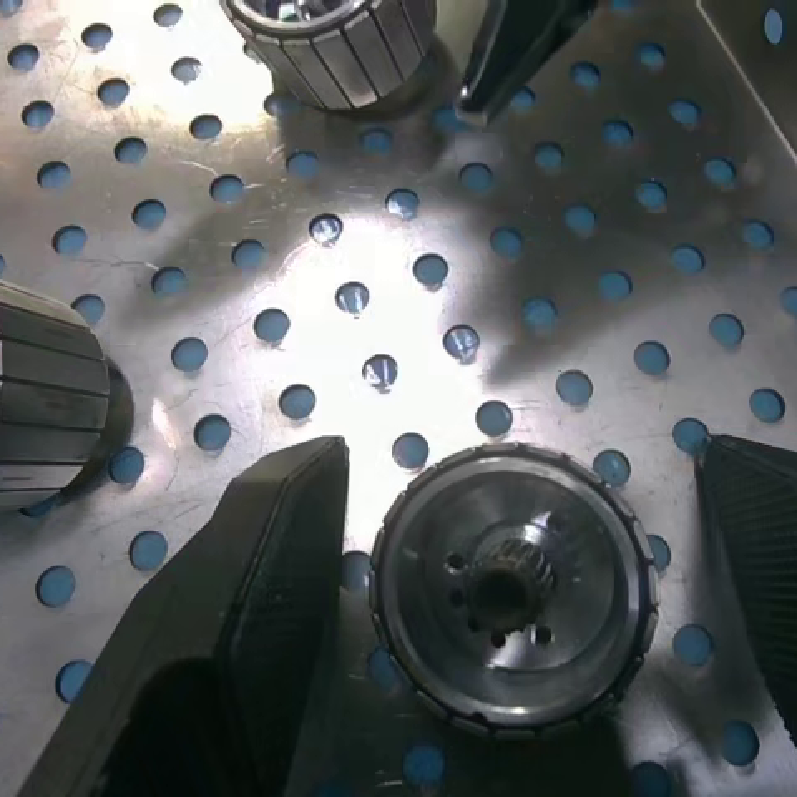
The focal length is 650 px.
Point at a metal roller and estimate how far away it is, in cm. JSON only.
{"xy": [17, 381], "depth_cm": 8.6}
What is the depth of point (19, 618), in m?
0.101
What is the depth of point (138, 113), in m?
0.127
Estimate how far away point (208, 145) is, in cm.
12.5
